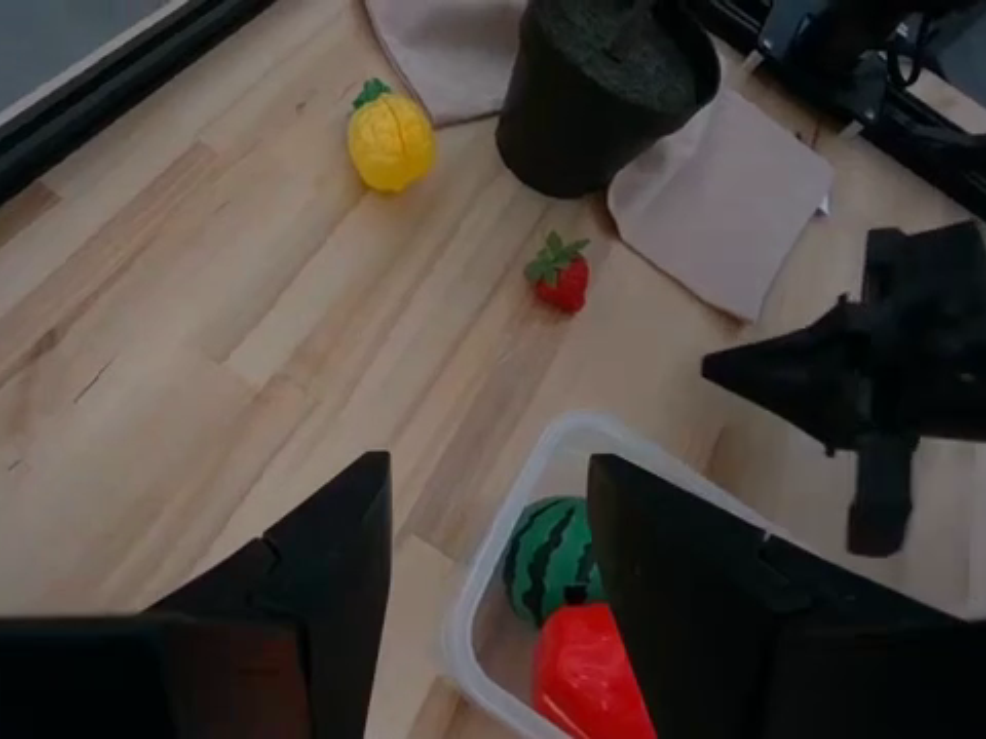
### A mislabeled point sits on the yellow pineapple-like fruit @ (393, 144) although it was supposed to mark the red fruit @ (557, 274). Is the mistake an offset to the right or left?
Left

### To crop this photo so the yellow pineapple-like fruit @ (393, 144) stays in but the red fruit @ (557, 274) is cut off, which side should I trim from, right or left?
Right

